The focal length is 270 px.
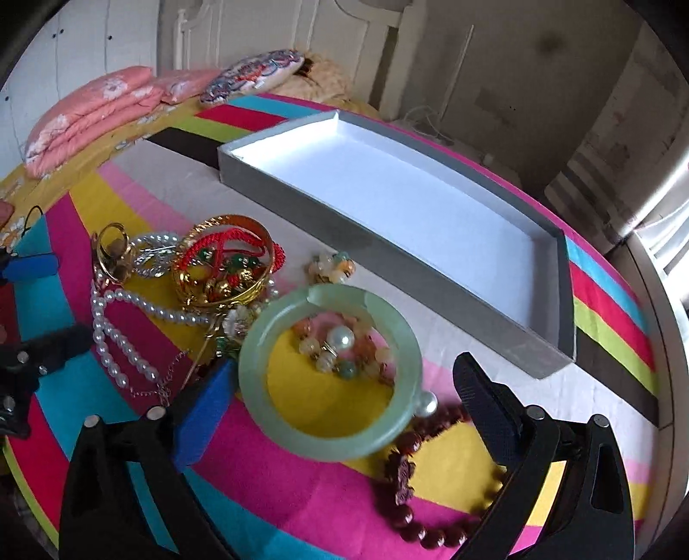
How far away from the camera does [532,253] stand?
213mm

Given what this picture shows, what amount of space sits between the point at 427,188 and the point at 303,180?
0.387ft

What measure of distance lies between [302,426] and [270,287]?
2.92 inches

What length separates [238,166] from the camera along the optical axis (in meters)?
0.17

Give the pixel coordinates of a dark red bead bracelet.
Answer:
(405,482)

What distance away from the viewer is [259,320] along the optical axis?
10.9 centimetres

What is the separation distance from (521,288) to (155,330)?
0.836 feet

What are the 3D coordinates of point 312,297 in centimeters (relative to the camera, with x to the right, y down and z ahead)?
(-1.5, 0.5, 11.6)

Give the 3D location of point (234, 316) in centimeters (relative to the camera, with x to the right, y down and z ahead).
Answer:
(-5.3, 1.5, 11.6)

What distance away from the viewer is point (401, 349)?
0.11 m

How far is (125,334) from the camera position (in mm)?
109

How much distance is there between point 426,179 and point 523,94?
83.2 cm

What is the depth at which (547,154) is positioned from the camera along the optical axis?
26.62 inches

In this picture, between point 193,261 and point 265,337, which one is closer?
point 265,337

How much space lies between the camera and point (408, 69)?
0.70 m

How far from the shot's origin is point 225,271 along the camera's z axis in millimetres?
134

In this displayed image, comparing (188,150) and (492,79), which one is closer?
(188,150)

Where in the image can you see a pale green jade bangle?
[258, 344]

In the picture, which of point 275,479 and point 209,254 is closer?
point 275,479

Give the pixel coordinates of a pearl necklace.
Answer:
[116, 340]
